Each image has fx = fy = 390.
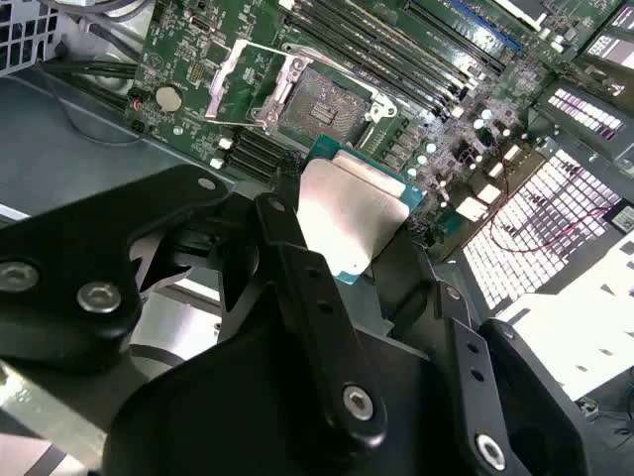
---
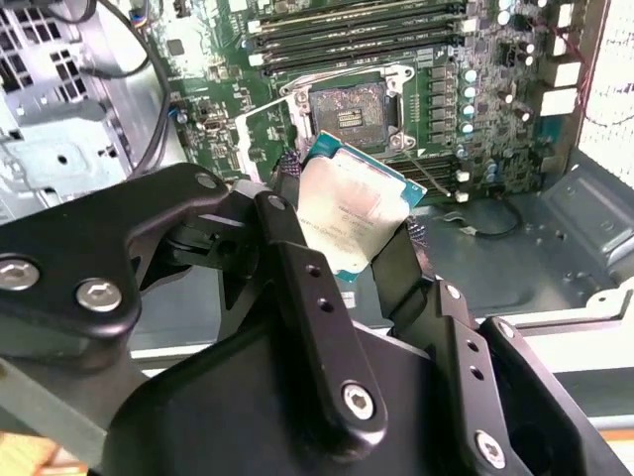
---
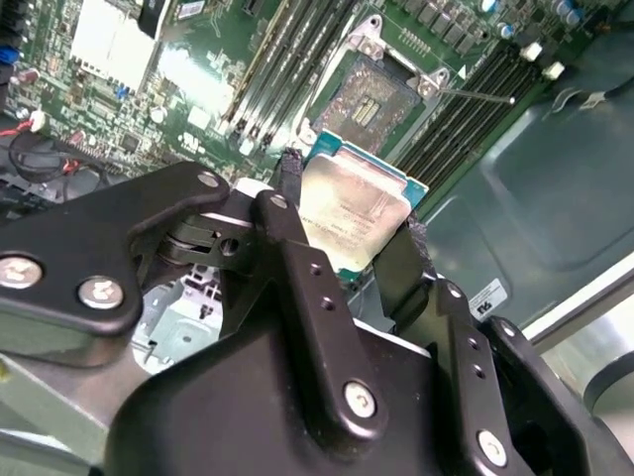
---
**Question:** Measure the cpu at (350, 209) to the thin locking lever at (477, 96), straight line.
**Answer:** 0.171 metres

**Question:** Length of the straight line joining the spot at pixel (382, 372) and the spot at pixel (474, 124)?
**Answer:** 0.238 metres

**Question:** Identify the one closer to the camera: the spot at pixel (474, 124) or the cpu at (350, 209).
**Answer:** the cpu at (350, 209)

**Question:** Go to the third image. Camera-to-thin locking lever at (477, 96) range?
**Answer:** 0.261 metres

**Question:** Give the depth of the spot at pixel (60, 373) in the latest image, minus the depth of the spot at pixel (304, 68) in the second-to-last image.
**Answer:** -0.234 metres

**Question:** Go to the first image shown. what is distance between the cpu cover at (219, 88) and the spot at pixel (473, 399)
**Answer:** 0.244 metres

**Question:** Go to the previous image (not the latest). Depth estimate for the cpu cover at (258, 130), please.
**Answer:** 0.323 metres

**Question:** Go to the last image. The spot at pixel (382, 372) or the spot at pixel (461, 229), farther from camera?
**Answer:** the spot at pixel (461, 229)

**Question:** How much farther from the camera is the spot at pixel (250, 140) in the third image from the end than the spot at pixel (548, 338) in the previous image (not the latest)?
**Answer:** 0.094 metres

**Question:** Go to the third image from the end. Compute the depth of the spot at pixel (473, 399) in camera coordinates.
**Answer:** 0.076 metres

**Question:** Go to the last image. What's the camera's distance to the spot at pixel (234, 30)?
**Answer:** 0.244 metres

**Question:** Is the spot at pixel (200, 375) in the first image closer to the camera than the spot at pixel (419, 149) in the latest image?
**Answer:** yes

